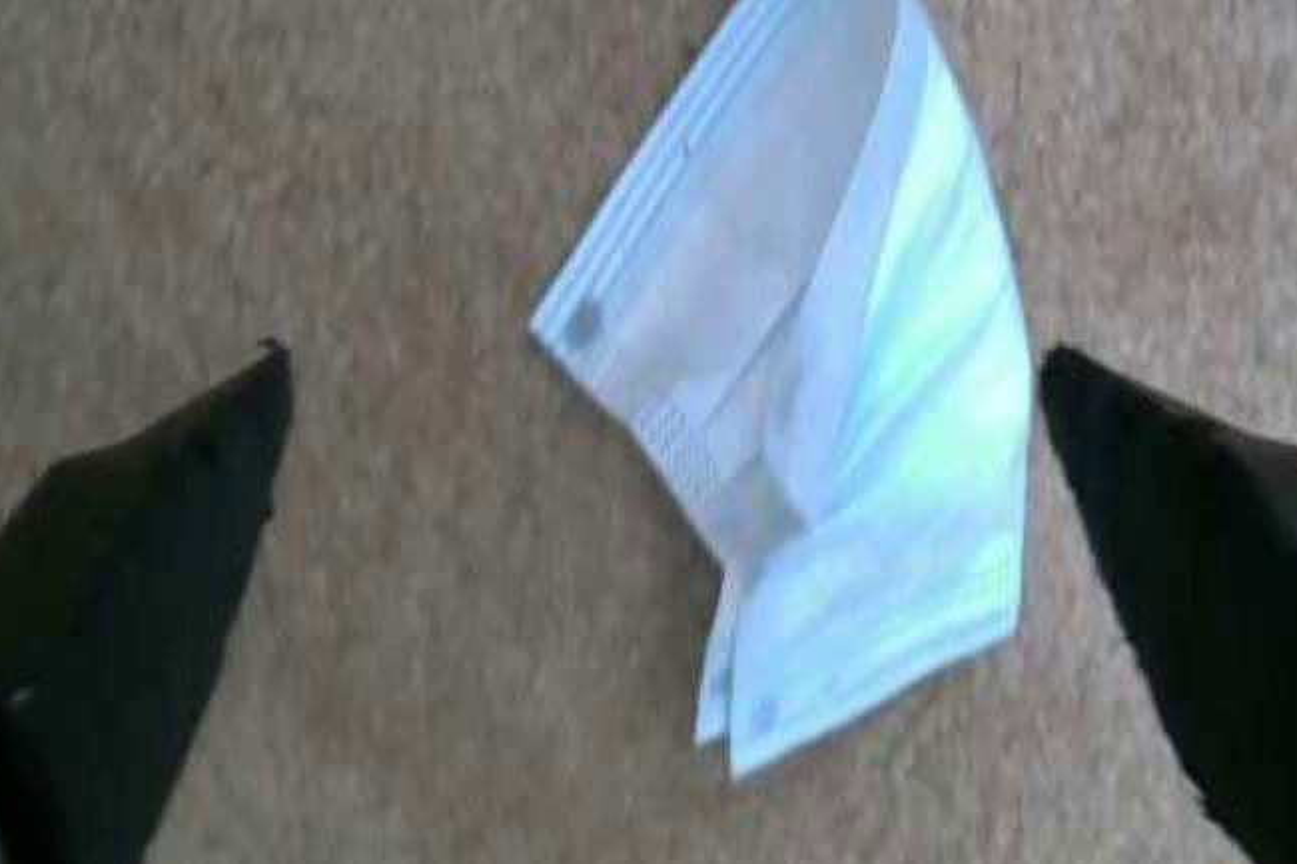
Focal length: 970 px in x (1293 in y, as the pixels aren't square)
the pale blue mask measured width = 3.6 in.
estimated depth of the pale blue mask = 7.6 in.
